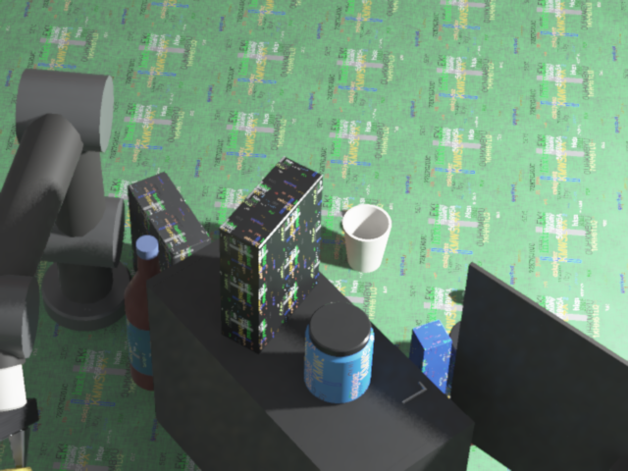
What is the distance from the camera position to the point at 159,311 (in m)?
2.504

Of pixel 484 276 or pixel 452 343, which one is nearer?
pixel 484 276

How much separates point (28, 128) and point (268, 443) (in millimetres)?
538

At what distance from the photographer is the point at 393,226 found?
2997mm

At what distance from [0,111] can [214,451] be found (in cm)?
84.6

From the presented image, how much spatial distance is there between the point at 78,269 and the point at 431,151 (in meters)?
0.674

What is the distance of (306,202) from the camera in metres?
2.329

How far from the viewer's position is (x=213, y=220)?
2.995 m

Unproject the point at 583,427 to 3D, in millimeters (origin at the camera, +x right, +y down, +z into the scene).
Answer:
(352, 251, 2406)

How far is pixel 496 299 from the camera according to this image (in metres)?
2.366

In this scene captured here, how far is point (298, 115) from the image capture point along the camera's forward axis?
3.153 m

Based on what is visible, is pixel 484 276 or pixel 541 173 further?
pixel 541 173

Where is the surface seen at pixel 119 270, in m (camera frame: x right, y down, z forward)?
(-0.304, 0.054, 2.878)

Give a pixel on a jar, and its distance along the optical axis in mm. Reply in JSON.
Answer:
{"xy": [339, 352], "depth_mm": 2293}

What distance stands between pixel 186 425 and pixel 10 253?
412mm

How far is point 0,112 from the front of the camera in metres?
3.139

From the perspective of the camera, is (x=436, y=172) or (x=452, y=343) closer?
(x=452, y=343)

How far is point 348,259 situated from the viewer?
115.38 inches
